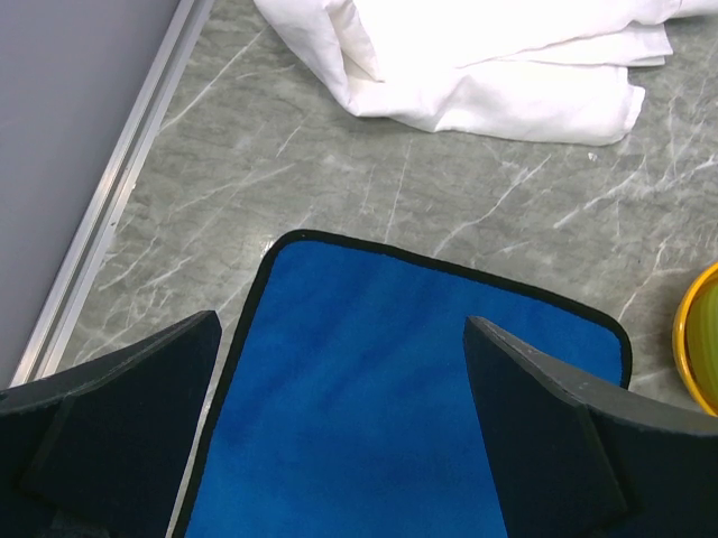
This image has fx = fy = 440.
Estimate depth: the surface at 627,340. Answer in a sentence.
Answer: The surface at 627,340 is at a depth of 319 millimetres.
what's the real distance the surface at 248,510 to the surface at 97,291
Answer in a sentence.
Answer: The straight-line distance between the surface at 248,510 and the surface at 97,291 is 188 millimetres.
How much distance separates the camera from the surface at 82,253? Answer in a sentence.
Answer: Relative to the camera, the surface at 82,253 sits at a depth of 326 millimetres.
